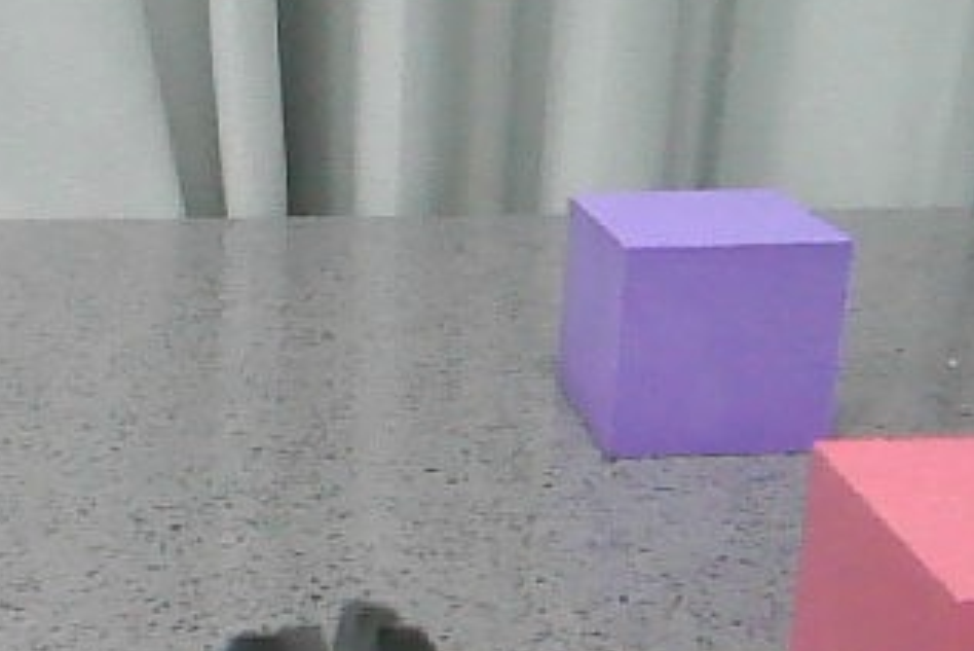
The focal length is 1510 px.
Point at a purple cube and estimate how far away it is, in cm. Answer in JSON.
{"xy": [707, 294], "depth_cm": 39.4}
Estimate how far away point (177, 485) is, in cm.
39.5
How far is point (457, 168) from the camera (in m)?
0.690
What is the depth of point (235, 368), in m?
0.478
